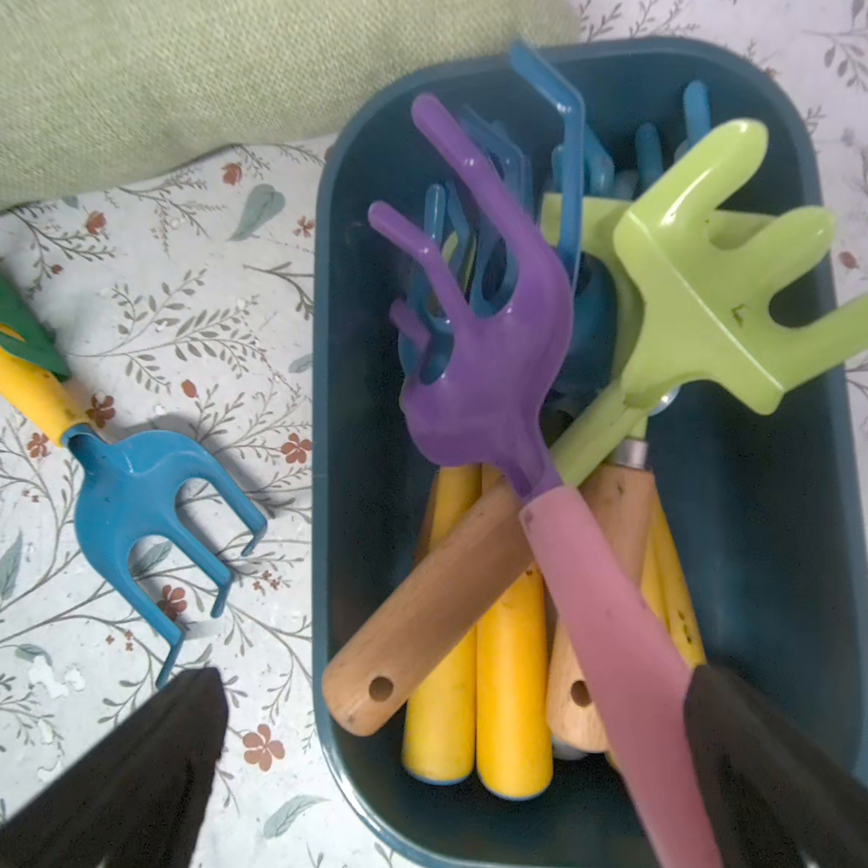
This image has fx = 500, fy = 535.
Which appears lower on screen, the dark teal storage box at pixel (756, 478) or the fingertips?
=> In the photo, the fingertips appear lower than the dark teal storage box at pixel (756, 478).
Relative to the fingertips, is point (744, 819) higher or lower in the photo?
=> Point (744, 819) is lower in the photo.
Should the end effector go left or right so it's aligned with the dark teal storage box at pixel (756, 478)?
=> Right.
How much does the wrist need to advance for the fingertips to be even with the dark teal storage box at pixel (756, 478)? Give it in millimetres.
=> I'd say 101 millimetres.
